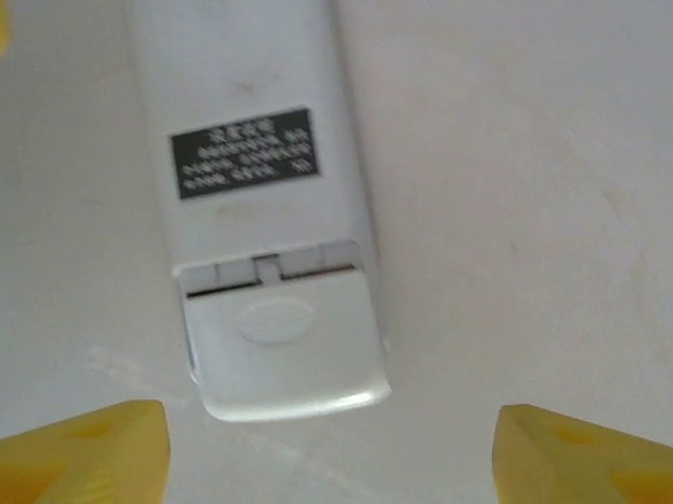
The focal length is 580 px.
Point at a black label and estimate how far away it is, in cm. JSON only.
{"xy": [265, 149], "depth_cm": 14.3}
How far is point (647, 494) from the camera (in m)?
0.071
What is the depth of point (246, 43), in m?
0.143
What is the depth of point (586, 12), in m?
0.150
